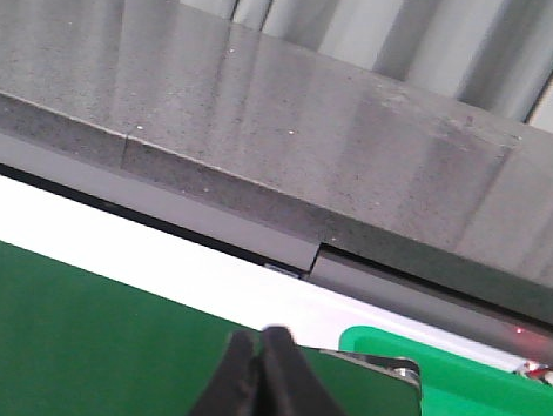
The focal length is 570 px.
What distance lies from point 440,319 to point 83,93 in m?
0.45

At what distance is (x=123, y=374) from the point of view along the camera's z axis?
0.36 metres

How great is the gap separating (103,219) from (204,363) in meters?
0.27

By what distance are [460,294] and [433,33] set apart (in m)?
0.60

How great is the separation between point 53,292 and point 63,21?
1.749 ft

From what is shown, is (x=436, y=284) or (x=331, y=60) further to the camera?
(x=331, y=60)

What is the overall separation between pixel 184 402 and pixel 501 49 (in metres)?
0.91

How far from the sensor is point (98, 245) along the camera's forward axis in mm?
564

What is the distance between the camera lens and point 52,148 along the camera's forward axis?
589 millimetres

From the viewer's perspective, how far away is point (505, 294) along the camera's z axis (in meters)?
0.57

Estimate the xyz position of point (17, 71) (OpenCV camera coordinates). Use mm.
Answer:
(-282, -148, 625)

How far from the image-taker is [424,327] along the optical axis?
59.9 centimetres

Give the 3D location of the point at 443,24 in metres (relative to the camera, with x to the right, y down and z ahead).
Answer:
(0.290, -0.320, 1.020)

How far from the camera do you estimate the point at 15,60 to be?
648mm

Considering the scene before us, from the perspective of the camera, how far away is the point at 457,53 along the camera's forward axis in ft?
3.39

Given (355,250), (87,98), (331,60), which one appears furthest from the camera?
(331,60)

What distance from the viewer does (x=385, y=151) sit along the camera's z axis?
740mm

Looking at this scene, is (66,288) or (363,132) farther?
(363,132)

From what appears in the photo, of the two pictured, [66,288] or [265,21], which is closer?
[66,288]

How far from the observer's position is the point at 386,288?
1.967 ft

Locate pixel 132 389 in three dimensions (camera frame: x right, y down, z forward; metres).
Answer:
(-0.088, 0.111, 0.349)

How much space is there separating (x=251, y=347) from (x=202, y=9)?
105.1cm

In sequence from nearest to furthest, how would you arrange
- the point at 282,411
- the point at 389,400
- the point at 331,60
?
1. the point at 282,411
2. the point at 389,400
3. the point at 331,60
